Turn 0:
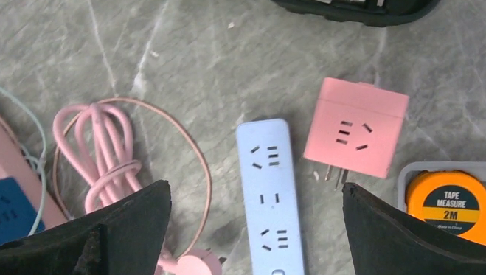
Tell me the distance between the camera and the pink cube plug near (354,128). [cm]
About 21.4 centimetres
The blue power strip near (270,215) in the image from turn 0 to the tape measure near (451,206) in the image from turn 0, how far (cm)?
About 14.1 centimetres
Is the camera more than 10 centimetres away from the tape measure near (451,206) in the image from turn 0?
Yes
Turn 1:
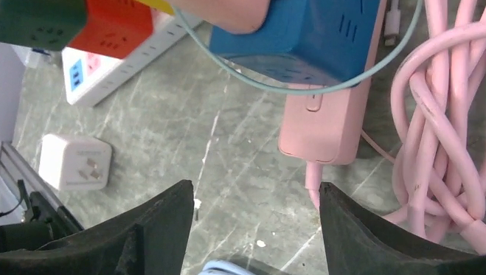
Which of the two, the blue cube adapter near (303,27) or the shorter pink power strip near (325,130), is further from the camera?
The shorter pink power strip
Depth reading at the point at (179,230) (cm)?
About 12.6 centimetres
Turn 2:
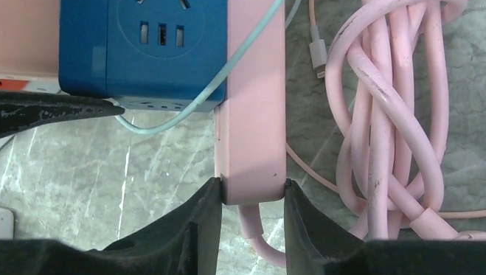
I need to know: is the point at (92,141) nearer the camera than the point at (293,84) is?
No
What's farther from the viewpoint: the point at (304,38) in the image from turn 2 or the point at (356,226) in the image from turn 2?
The point at (304,38) in the image from turn 2
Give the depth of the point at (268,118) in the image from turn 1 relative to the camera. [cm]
About 25.2 centimetres
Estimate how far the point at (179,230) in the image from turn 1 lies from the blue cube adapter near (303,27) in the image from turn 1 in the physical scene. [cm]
About 9.4 centimetres
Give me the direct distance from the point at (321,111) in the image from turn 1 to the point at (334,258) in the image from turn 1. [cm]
About 9.3 centimetres
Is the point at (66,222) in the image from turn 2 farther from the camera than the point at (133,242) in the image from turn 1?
Yes
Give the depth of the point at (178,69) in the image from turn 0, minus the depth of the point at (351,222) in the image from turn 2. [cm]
13.8 centimetres
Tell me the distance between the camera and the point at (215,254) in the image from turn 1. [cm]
About 28.0 centimetres
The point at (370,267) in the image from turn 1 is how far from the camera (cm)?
About 7.1 centimetres
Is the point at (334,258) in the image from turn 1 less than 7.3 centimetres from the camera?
No
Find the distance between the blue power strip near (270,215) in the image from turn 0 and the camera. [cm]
About 26.4 centimetres
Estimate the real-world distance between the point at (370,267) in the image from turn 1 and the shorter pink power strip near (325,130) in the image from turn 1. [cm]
About 11.5 centimetres
